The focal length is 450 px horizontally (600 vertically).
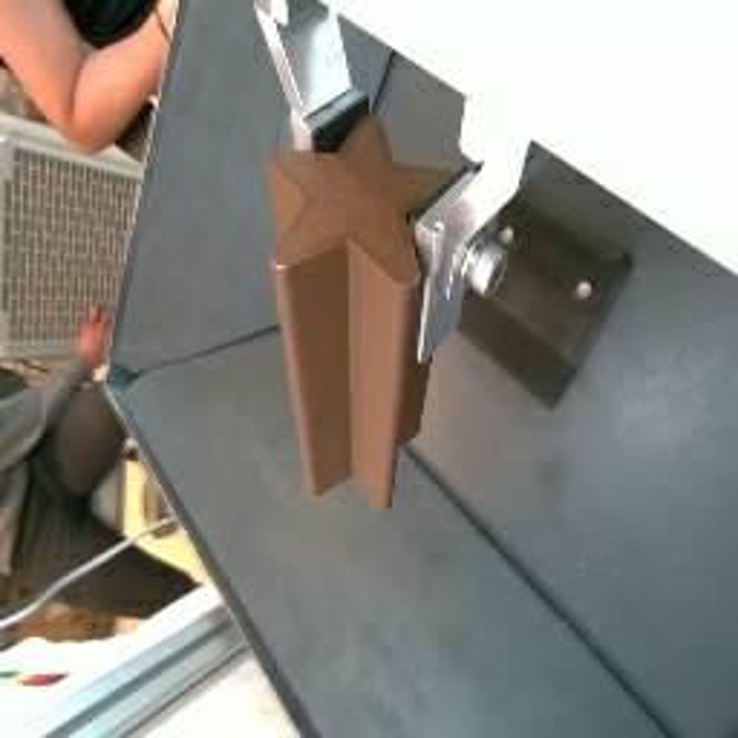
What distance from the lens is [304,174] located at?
124 mm

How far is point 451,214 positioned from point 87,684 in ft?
1.459

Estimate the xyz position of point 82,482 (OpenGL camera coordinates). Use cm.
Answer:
(-79.8, -24.5, -127.8)

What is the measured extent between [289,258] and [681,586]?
394 millimetres

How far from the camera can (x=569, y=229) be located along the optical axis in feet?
1.247

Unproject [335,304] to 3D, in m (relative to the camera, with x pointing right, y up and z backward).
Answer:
(-0.006, 0.013, -0.116)

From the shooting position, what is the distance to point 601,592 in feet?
1.263

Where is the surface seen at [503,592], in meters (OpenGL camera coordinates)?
(0.130, -0.154, -0.410)

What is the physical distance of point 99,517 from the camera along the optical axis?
135.5cm

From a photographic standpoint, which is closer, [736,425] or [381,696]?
[736,425]

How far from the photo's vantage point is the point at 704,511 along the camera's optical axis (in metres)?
0.340

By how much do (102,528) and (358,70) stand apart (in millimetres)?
1307

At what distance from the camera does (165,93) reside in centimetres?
47.2

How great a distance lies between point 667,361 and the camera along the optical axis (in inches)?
13.77

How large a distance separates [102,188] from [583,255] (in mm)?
1327

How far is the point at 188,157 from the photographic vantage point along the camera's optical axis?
1.619 ft

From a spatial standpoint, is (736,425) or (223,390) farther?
(223,390)

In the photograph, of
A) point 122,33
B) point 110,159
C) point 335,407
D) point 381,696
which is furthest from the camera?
point 110,159

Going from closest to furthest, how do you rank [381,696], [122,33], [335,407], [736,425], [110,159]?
[335,407]
[736,425]
[381,696]
[122,33]
[110,159]

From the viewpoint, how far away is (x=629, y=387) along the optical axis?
0.365 meters

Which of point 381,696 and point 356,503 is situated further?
point 356,503

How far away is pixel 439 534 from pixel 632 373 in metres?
0.202

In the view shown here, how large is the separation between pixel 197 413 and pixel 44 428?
976 mm
